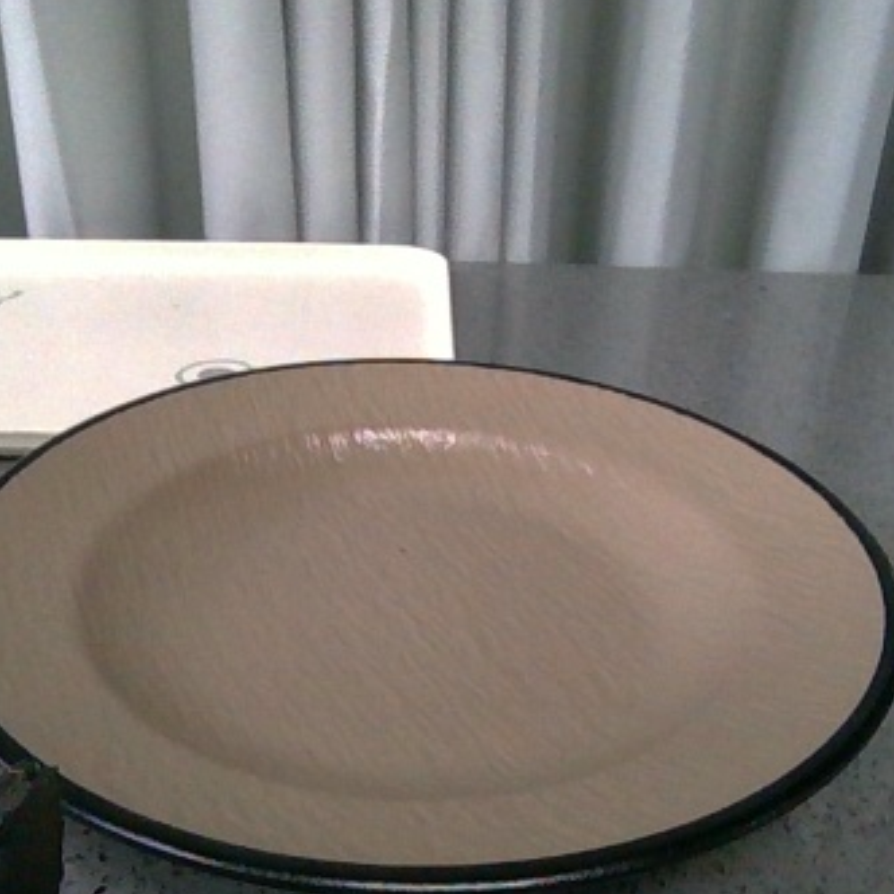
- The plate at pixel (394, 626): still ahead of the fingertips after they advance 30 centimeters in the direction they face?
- No
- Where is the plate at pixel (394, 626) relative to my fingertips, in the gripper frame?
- Left: 0.6 centimeters, down: 8.9 centimeters, forward: 16.3 centimeters
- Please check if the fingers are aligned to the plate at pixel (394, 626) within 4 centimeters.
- No
